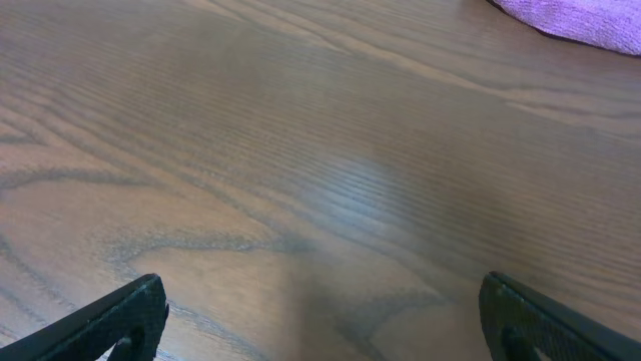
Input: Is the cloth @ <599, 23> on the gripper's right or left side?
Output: right
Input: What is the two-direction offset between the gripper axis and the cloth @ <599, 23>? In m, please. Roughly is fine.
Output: right: 0.26, up: 0.08
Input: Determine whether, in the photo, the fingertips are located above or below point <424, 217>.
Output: below
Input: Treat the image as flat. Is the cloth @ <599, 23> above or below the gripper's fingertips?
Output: above
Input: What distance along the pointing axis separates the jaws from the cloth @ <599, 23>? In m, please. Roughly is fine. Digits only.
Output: 0.27
